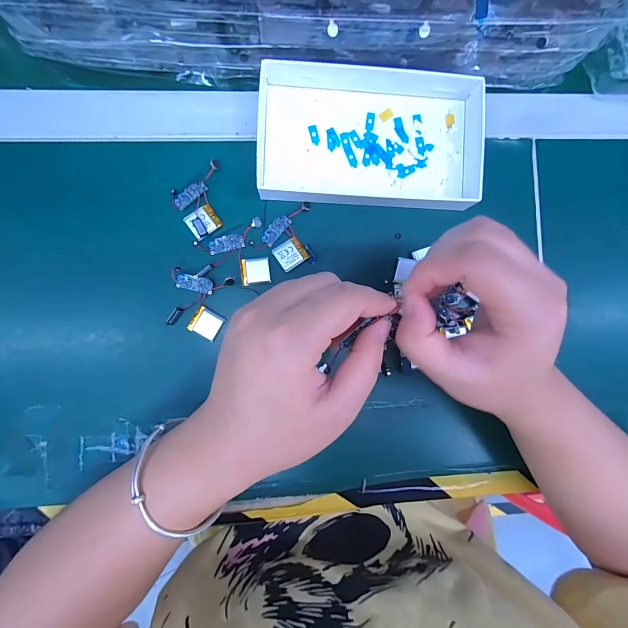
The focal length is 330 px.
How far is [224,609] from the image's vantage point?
230 mm

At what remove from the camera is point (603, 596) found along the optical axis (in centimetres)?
22.6

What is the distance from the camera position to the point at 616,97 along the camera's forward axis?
0.278 meters

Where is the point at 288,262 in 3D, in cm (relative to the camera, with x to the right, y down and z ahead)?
(-2.0, -4.2, 26.4)

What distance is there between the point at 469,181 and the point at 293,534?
34.1 cm

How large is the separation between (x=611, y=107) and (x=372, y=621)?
44.0 centimetres

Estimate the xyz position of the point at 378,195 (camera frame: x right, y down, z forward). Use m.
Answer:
(0.055, -0.100, 0.274)

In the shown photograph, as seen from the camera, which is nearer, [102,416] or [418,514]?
[102,416]

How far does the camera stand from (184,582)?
0.254m

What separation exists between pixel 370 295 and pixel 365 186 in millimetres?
147

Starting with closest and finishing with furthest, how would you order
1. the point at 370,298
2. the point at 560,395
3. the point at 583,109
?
the point at 370,298 < the point at 560,395 < the point at 583,109

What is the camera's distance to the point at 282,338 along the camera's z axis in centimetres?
14.2

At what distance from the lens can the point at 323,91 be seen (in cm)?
26.7

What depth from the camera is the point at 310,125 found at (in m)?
0.268

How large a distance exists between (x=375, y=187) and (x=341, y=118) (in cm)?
6.3

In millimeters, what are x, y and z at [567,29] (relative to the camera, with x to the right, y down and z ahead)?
(188, -212, 237)

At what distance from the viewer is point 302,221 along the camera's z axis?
0.882 feet

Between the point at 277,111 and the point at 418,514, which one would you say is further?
the point at 418,514

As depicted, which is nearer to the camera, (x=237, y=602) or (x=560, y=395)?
(x=560, y=395)

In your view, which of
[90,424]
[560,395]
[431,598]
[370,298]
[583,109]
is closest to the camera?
[370,298]

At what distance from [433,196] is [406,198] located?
2.3cm

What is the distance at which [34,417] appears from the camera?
0.255 meters

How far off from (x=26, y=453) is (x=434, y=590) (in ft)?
1.015
